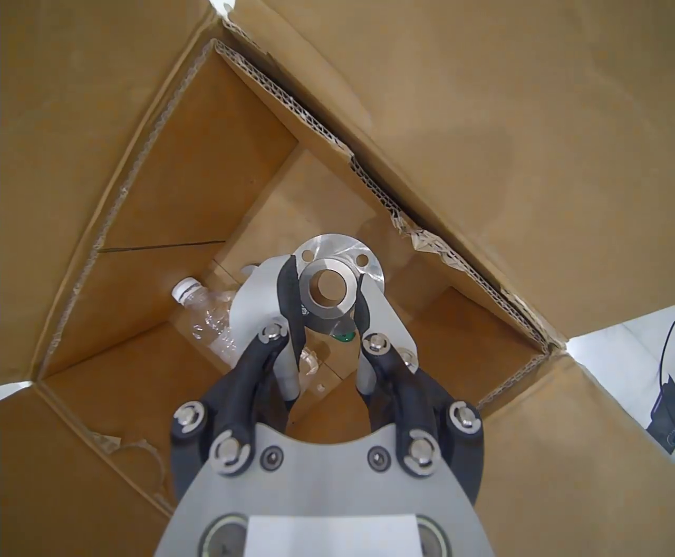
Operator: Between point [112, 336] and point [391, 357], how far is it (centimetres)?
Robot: About 28.9 cm
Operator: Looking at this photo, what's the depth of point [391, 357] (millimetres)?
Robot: About 80 mm
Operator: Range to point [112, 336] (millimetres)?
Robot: About 242 mm
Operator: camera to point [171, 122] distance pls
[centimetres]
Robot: About 14.1 cm
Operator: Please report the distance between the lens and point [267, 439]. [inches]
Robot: About 2.5 in
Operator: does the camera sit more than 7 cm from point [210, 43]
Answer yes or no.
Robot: Yes
